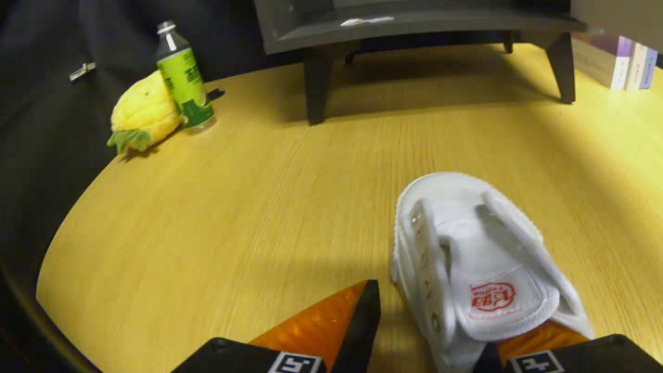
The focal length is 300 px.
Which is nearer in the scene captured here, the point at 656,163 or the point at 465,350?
the point at 465,350

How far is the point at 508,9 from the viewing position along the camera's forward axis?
0.859 feet

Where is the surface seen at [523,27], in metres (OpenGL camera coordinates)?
(0.183, 0.187, -0.221)

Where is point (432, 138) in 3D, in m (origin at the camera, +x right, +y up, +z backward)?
(0.101, 0.055, -0.291)

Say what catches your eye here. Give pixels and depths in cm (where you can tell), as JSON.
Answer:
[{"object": "wooden tabletop", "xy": [266, 211], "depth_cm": 27.0}, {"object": "green bottle", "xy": [183, 75], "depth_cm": 40.1}, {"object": "white shoe", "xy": [471, 265]}, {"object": "yellow pineapple toy", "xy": [142, 112]}]

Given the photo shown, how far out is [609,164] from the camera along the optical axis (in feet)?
0.62

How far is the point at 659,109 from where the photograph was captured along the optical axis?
0.703 feet

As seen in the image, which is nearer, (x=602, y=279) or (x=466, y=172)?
(x=602, y=279)

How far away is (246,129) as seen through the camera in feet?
1.37

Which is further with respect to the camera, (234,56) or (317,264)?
(234,56)

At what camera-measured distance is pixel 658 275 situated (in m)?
0.10

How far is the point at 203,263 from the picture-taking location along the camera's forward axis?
0.24 metres

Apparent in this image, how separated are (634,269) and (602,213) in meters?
0.06

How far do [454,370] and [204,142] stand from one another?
43.2 cm

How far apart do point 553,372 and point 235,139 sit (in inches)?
16.42

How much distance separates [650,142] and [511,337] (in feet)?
1.02

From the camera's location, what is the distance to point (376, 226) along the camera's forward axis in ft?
0.73

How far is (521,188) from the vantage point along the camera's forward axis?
208mm
